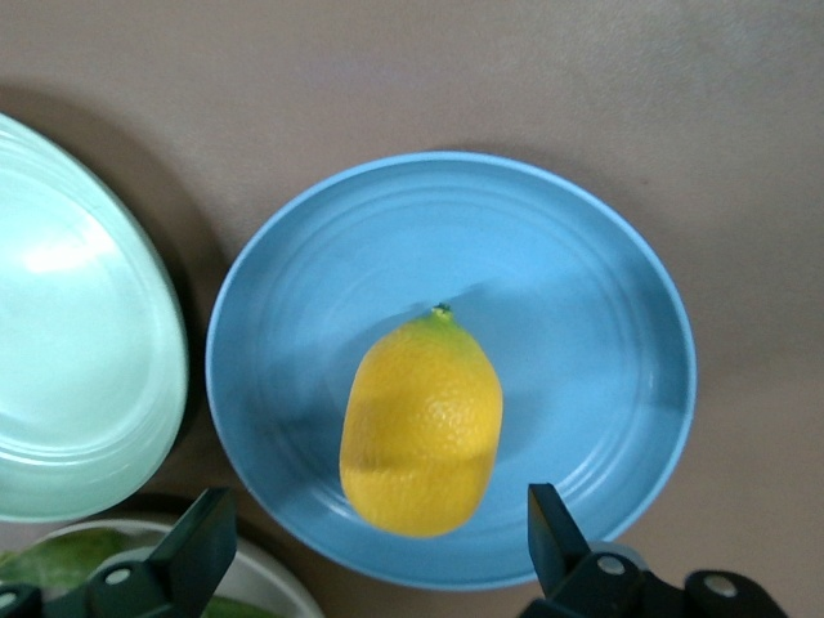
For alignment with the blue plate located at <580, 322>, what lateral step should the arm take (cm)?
Right 7.6 cm
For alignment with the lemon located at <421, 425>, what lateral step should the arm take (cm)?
Right 1.3 cm
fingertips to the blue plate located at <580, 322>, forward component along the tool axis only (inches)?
1.5 in
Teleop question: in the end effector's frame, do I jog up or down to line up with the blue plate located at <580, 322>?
Up
